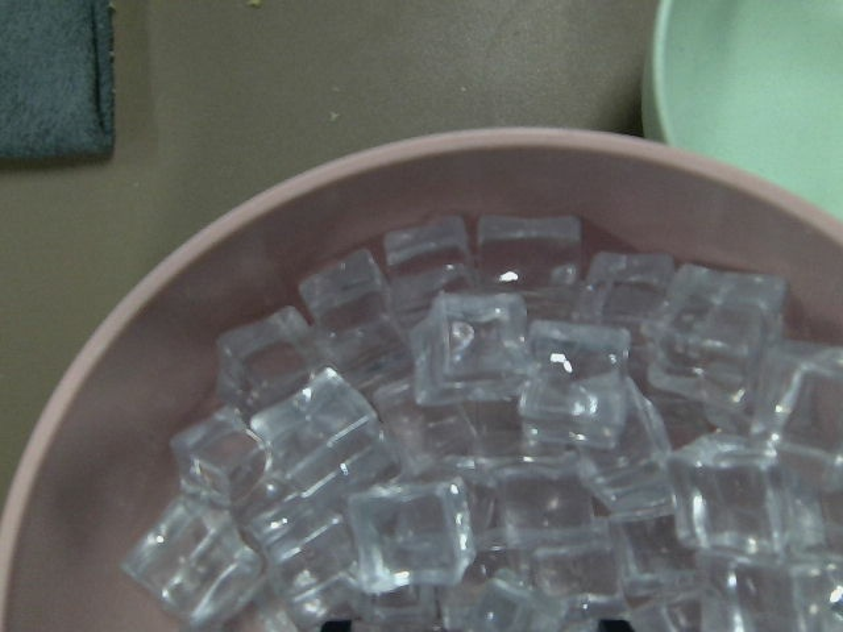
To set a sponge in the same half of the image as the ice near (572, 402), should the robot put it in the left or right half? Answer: right
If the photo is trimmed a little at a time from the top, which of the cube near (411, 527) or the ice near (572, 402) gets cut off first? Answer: the ice
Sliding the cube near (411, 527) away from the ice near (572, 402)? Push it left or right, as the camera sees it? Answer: left
